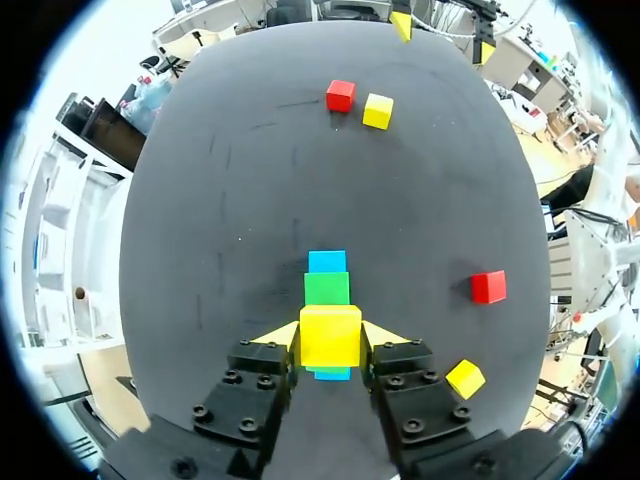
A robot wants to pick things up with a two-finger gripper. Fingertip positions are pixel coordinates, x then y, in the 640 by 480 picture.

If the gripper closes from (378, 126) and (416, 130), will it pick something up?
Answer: No

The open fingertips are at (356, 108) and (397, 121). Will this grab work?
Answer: Yes

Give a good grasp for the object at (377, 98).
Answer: [[356, 111], [396, 121]]

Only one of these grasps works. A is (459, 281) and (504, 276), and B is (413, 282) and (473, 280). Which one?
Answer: A

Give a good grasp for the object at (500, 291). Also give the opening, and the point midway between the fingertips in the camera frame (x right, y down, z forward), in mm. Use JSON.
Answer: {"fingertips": [[484, 259], [485, 313]], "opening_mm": 62, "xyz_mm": [175, 47, 186]}

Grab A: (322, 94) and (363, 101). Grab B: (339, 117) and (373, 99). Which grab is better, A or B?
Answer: A

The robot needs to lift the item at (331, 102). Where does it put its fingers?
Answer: [[322, 98], [361, 105]]

